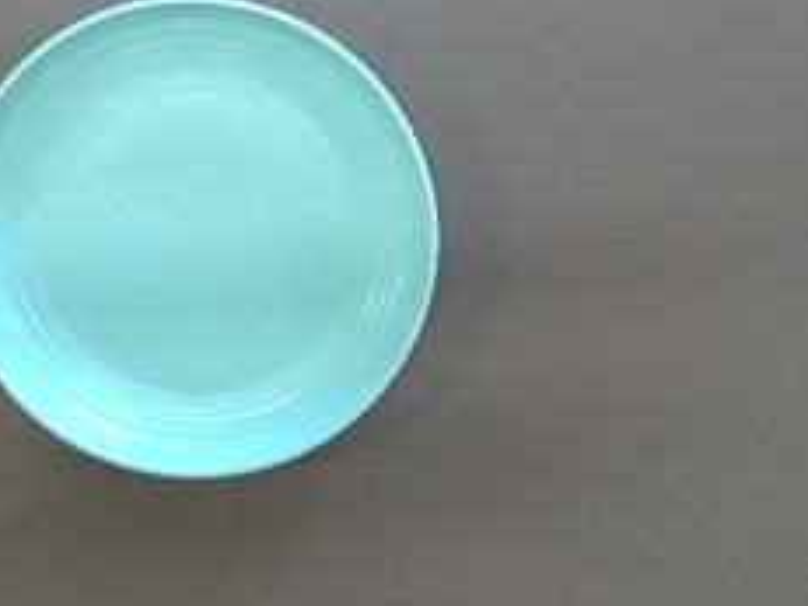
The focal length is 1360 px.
Prompt: What's the minimum gripper opening that fits around the plate, in meters? Leave out the unit.
Response: 0.198

Prompt: i need the depth for the plate
[meters] Leave out the unit.
Response: 0.569

